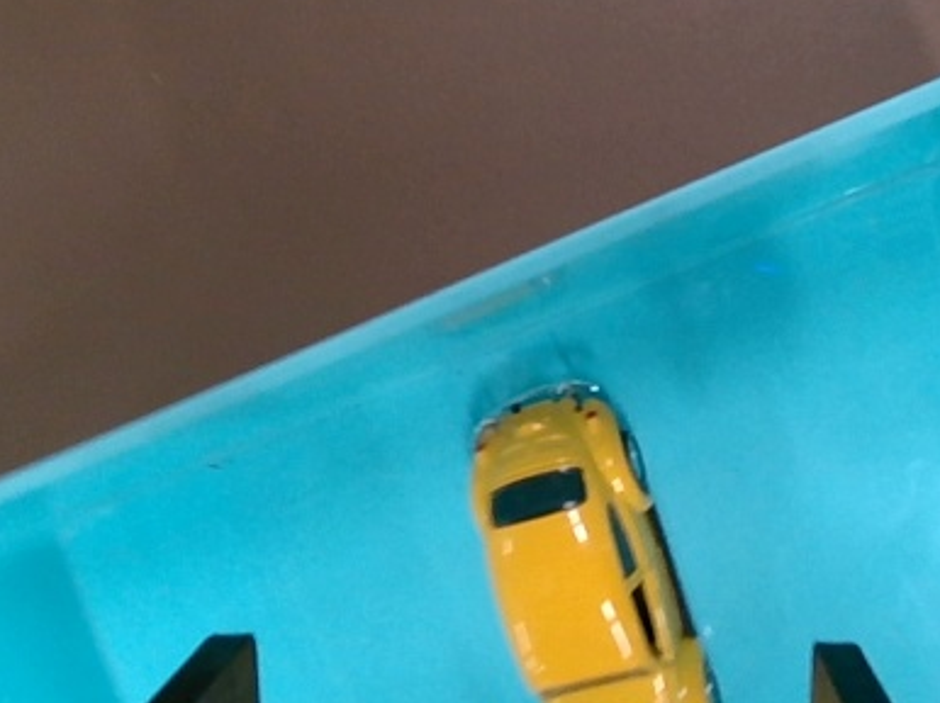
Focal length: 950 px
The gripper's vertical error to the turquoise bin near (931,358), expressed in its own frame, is 3.9cm up.
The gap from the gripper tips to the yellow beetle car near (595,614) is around 7.7cm.
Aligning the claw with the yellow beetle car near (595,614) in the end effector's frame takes 0.9cm to the right and 2.4cm down.
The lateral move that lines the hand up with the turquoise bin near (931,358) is 9.9cm to the right.
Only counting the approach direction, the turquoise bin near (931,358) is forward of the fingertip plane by 9.2cm.
